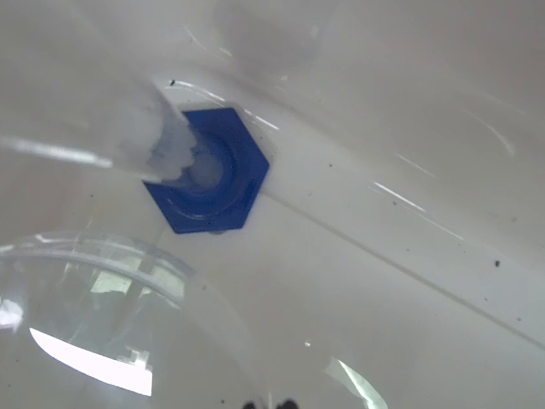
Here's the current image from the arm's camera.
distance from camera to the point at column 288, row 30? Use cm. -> 14.9
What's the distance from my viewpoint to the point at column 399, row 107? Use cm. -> 15.3
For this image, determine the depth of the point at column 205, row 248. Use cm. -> 15.3
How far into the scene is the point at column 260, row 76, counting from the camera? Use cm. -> 15.1
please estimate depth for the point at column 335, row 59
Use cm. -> 15.1
